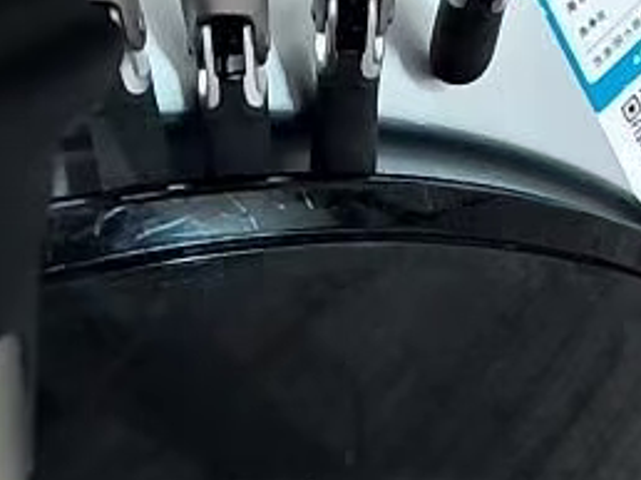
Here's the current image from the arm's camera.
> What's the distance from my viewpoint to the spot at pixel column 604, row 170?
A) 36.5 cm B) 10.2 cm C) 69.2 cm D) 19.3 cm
D)
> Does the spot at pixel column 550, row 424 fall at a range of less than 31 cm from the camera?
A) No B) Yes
B)
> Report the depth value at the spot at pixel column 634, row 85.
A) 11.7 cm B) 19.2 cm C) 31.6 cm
B)
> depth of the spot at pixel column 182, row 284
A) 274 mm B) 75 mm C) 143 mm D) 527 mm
C)
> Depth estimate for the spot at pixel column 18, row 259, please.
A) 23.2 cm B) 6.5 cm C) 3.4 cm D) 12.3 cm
B)
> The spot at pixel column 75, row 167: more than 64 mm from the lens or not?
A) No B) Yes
B)
